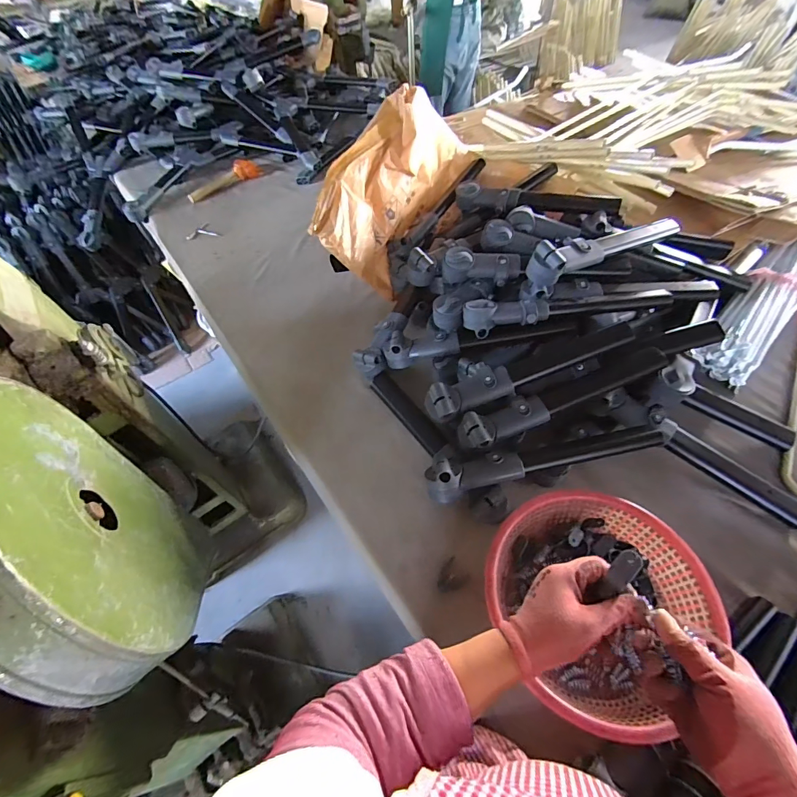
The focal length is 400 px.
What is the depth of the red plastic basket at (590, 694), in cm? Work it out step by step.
Opposite edges: (607, 494), (607, 740)
Actual size across the view ≈ 36.2 cm
Apparent size = 740 - 494 = 246 px
Depth = focal length * actual size / apparent size = 400 * 36.2 / 246 = 58.9 cm
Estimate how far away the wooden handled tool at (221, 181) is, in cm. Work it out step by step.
Opposite edges: (187, 197), (261, 166)
Actual size across the view ≈ 30.8 cm
Apparent size = sqrt((261 - 187)^2 + (197 - 166)^2) = 80 px
Depth = focal length * actual size / apparent size = 400 * 30.8 / 80 = 154.0 cm
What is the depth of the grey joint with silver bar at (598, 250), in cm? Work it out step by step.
Opposite edges: (523, 293), (674, 221)
Actual size across the view ≈ 35.3 cm
Apparent size = sqrt((674 - 523)^2 + (293 - 221)^2) = 167 px
Depth = focal length * actual size / apparent size = 400 * 35.3 / 167 = 84.6 cm
